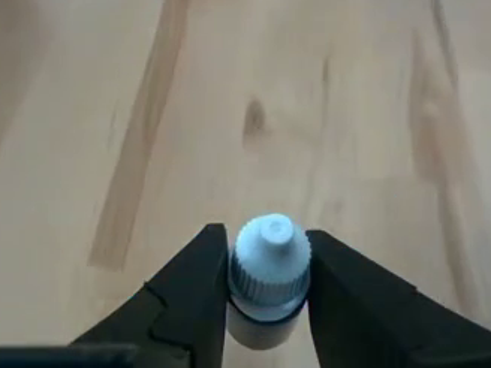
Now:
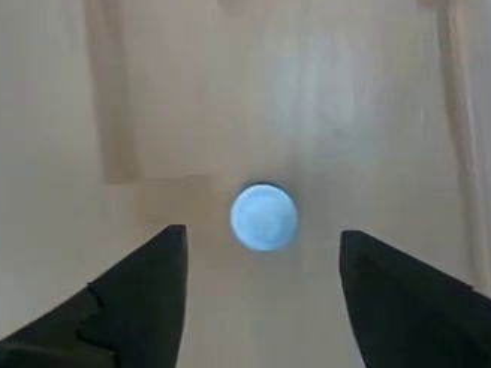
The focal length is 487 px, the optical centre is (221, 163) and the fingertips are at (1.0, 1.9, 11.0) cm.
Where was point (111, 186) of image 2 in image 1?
[93, 268]
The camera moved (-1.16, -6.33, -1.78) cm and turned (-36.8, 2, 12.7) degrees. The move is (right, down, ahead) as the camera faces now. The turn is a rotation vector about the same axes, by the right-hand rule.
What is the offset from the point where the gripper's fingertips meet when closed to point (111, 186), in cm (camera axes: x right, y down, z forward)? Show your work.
Match in image 1: (93, 268)
Lens distortion: small
With the camera's turn undone = (93, 268) rotated by (36.8, -2, -12.7) degrees = (58, -27)
Shift in y = -27 - 186 = -213 px
Pixels from centre = -27 - 163 = -190 px
Depth = (focal length * move down - pixels from centre * move ahead) / shift = (487 * (-6.33) - (-190) * (-1.78)) / (-213) = (-3082.71 - 338.2) / (-213) = -3420.91 / (-213) = 16.1 cm
Right of the camera = (x - centre x) * depth / focal length = (111 - 221) * 16.1 / 487 = -3.6 cm
Down from the camera = (y - centre y) * depth / focal length = (186 - 163) * 16.1 / 487 = 0.8 cm
From the fingertips = (right, down, depth) - fingertips = (-3.6, 0.8, 16.1) - (1.0, 1.9, 11.0) = (-4.6, -1.1, 5.1) cm
Would closing now pinch that exact spot? no
